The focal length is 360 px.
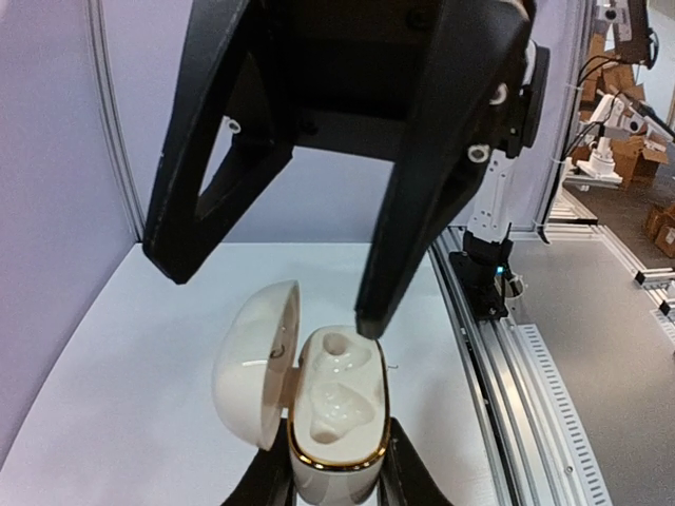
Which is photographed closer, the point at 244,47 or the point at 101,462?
the point at 244,47

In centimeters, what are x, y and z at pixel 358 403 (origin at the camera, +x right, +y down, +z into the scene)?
(0.5, 3.4, 7.3)

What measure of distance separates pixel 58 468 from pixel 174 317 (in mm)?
341

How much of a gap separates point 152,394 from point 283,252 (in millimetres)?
411

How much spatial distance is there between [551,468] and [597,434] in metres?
0.11

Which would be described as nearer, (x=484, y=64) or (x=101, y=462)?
(x=484, y=64)

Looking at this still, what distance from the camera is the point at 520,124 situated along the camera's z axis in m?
0.36

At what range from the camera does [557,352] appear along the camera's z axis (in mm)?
519

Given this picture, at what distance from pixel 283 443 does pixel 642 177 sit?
4.69 metres

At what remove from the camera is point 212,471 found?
1.236 ft

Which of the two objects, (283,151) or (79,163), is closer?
(283,151)

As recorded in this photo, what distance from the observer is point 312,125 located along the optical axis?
4.94 inches

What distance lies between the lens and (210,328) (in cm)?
58.8

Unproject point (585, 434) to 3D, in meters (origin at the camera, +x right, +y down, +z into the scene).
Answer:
(0.365, 0.272, 0.384)

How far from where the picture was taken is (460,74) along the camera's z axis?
0.06 meters

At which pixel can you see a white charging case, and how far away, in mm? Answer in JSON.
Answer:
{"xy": [335, 405], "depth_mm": 72}

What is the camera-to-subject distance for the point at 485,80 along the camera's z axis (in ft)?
0.20

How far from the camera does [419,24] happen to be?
0.08 metres
